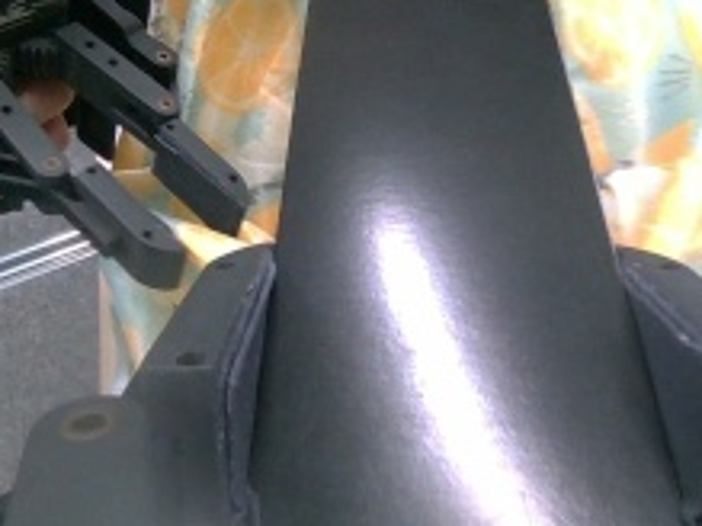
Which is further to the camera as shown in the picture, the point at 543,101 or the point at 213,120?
the point at 213,120

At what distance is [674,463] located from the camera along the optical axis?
3.02 inches

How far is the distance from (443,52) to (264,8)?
142 mm

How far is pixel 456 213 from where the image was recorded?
0.104m

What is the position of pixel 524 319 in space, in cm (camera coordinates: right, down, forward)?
(2.2, 0.7, 8.9)

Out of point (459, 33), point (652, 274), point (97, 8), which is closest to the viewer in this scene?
point (652, 274)

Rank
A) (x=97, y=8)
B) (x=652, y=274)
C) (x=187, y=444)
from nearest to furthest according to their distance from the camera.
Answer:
1. (x=187, y=444)
2. (x=652, y=274)
3. (x=97, y=8)

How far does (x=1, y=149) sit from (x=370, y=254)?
0.151 metres

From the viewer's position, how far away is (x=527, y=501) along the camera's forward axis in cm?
7.4

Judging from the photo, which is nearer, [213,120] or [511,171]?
[511,171]

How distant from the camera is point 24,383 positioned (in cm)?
118.5

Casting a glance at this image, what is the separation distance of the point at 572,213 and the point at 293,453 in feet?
0.177

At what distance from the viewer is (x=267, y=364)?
3.45 inches

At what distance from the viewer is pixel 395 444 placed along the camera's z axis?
0.079 meters

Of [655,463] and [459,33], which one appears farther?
[459,33]

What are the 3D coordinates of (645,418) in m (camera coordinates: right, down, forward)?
(0.034, 0.018, 0.080)

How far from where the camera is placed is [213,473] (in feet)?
0.234

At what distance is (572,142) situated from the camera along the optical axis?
11.8 centimetres

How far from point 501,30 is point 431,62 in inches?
0.86

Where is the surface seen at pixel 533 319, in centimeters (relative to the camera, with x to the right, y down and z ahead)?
(2.4, 0.7, 8.9)

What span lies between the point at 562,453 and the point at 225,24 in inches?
8.98

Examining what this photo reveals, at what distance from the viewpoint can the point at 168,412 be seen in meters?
0.071

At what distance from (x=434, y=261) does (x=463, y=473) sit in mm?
31
